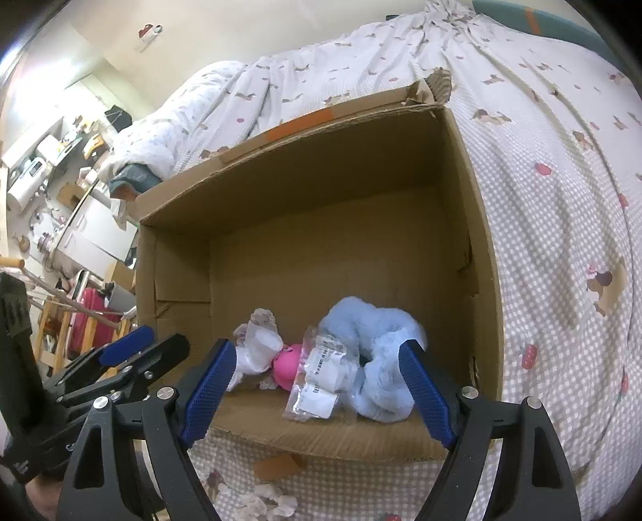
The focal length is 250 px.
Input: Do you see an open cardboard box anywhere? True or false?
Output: True.
